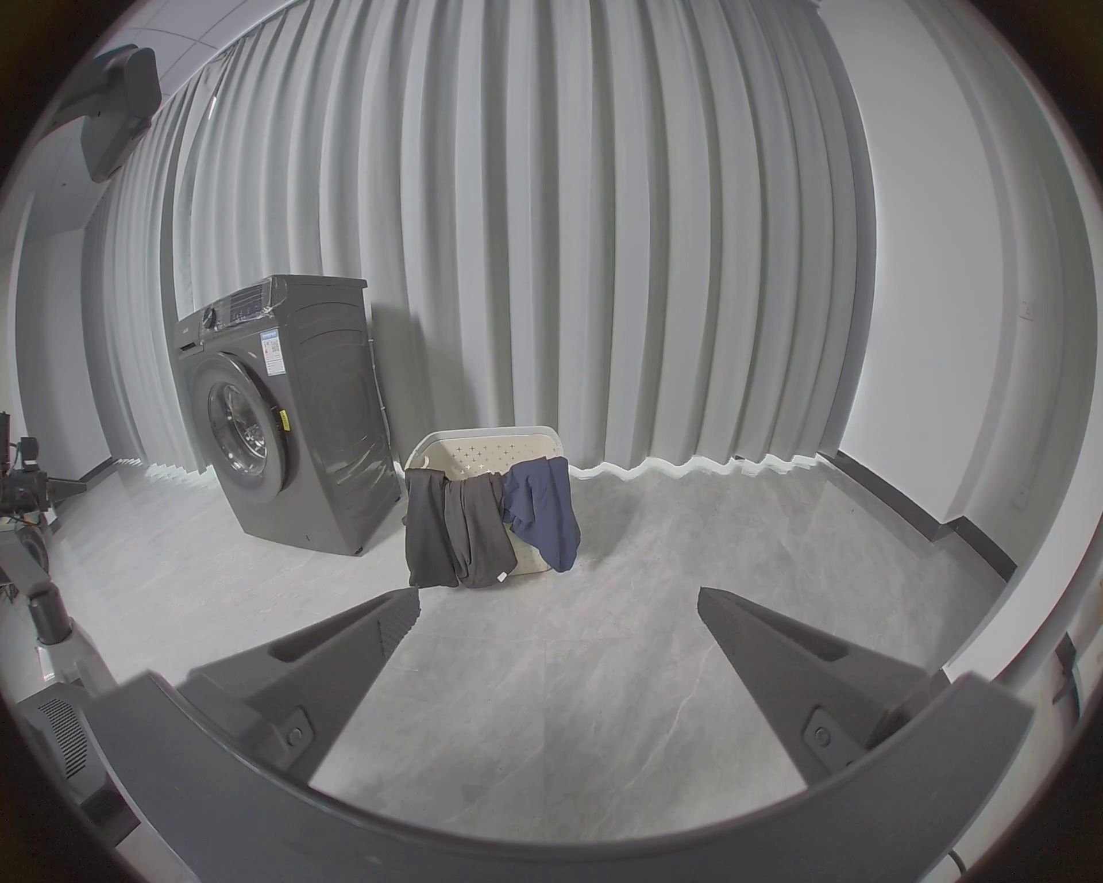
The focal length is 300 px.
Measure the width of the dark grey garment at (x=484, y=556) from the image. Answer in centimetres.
12.8 cm
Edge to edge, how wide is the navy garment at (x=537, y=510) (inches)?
6.0 in
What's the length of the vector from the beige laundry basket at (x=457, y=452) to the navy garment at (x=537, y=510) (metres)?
0.369 m
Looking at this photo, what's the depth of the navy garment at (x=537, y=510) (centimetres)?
63.1 cm
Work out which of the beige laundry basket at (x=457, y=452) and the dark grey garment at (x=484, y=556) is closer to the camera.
the dark grey garment
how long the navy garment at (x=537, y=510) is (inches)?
9.2 in
